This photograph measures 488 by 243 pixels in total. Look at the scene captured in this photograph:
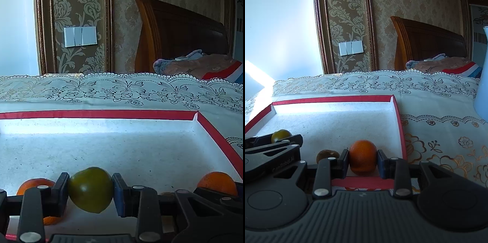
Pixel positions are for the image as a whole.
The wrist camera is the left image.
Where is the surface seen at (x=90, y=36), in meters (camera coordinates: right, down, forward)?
(-0.135, -0.397, 0.886)

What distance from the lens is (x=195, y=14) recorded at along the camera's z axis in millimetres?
1561

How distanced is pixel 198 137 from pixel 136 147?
10.2cm

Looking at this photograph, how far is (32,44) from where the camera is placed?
2.372 feet

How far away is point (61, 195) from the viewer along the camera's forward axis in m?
0.11

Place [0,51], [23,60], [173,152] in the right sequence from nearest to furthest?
[173,152], [0,51], [23,60]

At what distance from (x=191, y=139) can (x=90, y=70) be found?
770 millimetres

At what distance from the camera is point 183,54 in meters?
1.38

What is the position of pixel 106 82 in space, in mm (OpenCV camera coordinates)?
(-37, -101, 516)

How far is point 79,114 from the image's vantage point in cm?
28.2

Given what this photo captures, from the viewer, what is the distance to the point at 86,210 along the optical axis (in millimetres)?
129

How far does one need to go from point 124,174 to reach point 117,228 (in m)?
0.07

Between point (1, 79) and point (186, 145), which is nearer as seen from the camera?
point (186, 145)

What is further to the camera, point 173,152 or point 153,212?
point 173,152

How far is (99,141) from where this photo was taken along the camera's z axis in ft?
0.89

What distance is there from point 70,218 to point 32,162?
0.320 ft

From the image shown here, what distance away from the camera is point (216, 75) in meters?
1.13
